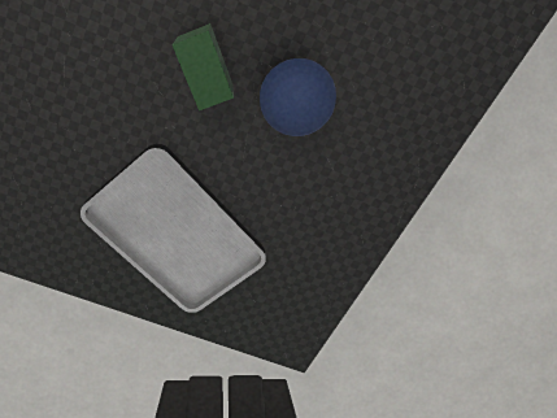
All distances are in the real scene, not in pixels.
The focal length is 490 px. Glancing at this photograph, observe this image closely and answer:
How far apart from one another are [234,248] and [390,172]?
15.5 centimetres

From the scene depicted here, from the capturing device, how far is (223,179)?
0.42 metres

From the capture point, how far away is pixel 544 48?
123.8 cm

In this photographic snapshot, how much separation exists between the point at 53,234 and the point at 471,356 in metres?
1.58

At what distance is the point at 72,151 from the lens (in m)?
0.40

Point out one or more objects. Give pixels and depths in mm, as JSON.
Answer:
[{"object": "ball", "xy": [297, 96], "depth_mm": 341}, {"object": "tray", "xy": [173, 229], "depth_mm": 437}, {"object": "block", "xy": [204, 66], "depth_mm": 338}]

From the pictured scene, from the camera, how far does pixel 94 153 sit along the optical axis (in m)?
0.40

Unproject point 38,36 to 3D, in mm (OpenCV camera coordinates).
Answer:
(-182, -131, 356)

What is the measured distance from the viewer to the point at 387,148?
42.6 cm

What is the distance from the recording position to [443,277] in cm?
152.3

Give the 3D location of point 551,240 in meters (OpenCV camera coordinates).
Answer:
(0.781, 0.092, 1.497)

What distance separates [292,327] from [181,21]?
31.2 cm

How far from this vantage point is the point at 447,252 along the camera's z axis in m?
1.48

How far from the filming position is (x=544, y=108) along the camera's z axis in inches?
51.48
